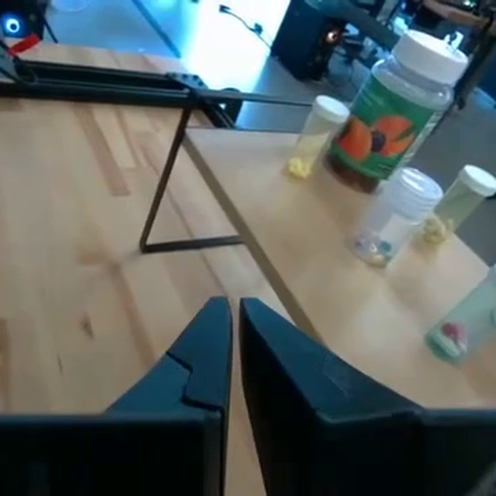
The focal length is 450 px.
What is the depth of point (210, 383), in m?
0.07
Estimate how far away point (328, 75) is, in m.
3.57
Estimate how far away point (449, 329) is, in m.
0.25
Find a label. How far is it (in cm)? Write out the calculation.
Location: (389, 126)
Edges: (361, 172), (403, 98)
Size in the image = sqrt((403 - 361)^2 + (172 - 98)^2) = 85 px
Real size ≈ 6.2 cm
Distance = focal length * real size / size in the image = 450 * 6.2 / 85 = 32.8 cm
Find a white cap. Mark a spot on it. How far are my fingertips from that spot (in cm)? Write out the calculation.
Where the fingertips would meet: at (244, 322), depth ≈ 10.9 cm
White cap: at (422, 53), depth ≈ 30.6 cm
Forward = object depth - fingertip depth = 30.6 - 10.9 = 19.7 cm
Right of the fingertips ≈ 14.2 cm
Down from the fingertips ≈ -15.2 cm
Straight-line distance = sqrt(forward^2 + right^2 + down^2) = sqrt(19.7^2 + 14.2^2 + (-15.2)^2) = 28.6 cm
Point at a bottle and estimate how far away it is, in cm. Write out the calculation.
Location: (404, 97)
Edges: (359, 90), (429, 134)
Size in the image = sqrt((429 - 359)^2 + (134 - 90)^2) = 83 px
Real size ≈ 6.2 cm
Distance = focal length * real size / size in the image = 450 * 6.2 / 83 = 33.6 cm
